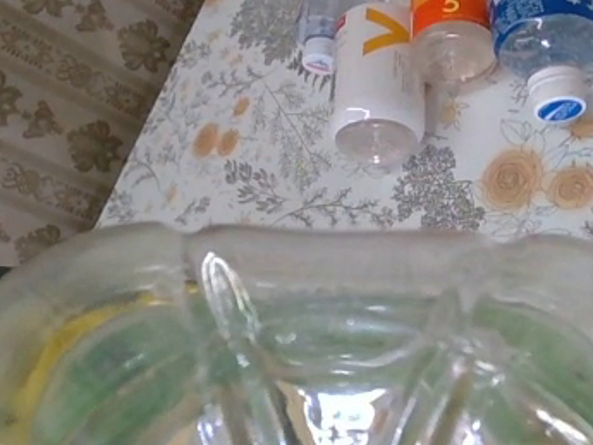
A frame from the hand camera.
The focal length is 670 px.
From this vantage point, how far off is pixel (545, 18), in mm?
about 369 millimeters

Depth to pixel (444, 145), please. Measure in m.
about 0.465 meters

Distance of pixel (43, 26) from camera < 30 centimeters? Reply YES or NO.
NO

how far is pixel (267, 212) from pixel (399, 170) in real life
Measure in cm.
about 13.8 centimeters

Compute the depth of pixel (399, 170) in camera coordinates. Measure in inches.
about 19.2 inches

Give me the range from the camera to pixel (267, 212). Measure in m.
about 0.578 meters

